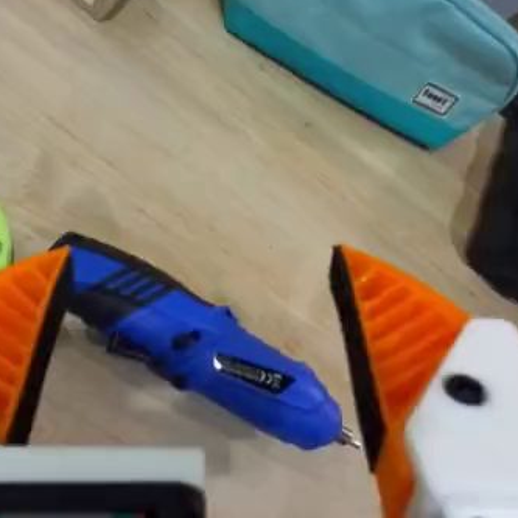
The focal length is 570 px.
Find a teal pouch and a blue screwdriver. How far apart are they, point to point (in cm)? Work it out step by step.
Teal pouch: at (369, 22), depth ≈ 37.9 cm
Blue screwdriver: at (165, 329), depth ≈ 30.9 cm
Gap across the image ≈ 23.4 cm
Depth gap = 37.9 − 30.9 = 7.0 cm
Straight-line distance = √(gap across the image² + depth gap²) = √(23.4² + 7.0²) = 24.4 cm
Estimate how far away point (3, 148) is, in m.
0.333
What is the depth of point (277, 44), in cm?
40.2
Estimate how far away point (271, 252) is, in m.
0.387
